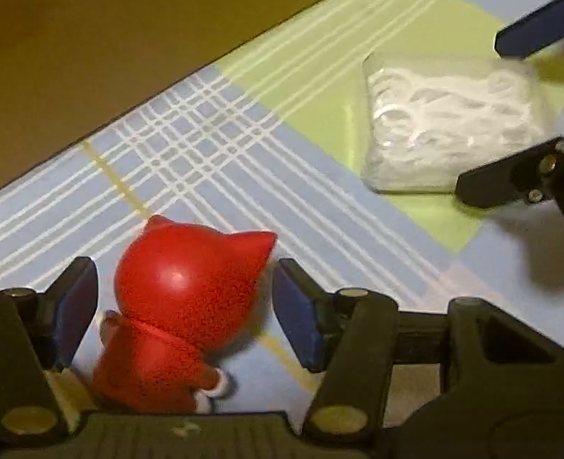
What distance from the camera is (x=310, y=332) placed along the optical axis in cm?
11.4

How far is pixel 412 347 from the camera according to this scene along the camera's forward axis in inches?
4.02

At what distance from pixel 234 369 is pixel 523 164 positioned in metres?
0.123

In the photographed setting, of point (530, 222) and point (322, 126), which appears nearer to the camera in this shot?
point (530, 222)

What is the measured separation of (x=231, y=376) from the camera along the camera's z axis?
18.1 cm

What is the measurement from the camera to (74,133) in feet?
0.731

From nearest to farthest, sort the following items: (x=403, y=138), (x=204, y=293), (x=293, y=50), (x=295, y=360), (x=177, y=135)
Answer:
(x=204, y=293) → (x=295, y=360) → (x=403, y=138) → (x=177, y=135) → (x=293, y=50)

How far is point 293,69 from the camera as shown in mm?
256

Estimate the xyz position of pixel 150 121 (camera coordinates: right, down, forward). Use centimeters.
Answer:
(-6.1, -5.0, 23.8)

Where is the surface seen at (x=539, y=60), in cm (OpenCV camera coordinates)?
(14.7, -8.6, 26.1)

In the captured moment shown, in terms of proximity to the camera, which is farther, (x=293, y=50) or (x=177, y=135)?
(x=293, y=50)

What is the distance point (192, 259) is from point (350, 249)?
0.242 feet

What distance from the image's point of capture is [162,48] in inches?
8.78

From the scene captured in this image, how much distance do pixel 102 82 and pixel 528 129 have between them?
0.186 meters

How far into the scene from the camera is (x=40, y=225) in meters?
0.210

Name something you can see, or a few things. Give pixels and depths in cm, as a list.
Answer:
- red cat-like figurine (178, 313): 15.3 cm
- open brown cardboard box (29, 8): 15.9 cm

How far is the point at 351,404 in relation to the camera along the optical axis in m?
0.071

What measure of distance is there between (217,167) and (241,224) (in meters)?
0.031
